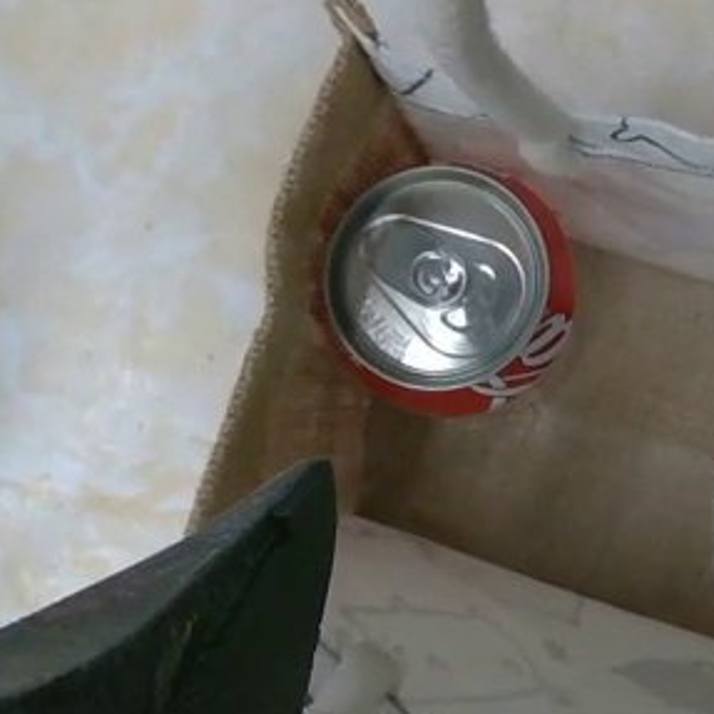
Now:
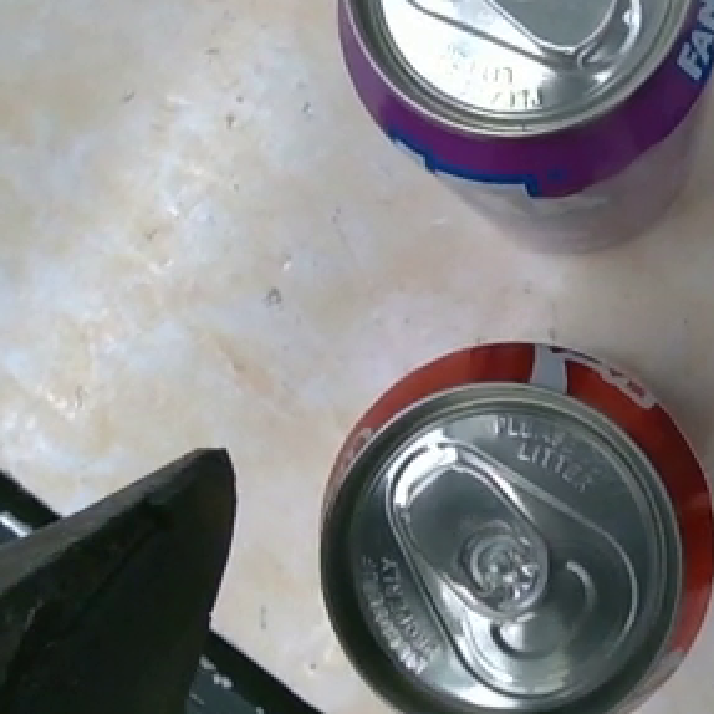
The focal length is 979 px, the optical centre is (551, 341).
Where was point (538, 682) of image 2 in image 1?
moved
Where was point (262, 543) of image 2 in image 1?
out of view
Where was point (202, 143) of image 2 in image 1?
out of view
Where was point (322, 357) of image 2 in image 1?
out of view
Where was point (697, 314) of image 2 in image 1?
out of view
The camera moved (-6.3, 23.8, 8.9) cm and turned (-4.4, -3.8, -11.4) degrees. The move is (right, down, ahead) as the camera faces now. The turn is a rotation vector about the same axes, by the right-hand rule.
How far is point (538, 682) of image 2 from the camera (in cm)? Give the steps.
In image 1: it moved, so can't triangulate
Depth by eye ≈ 14.5 cm
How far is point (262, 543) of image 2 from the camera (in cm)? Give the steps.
In image 1: out of view, so can't triangulate
Depth by eye ≈ 26.5 cm
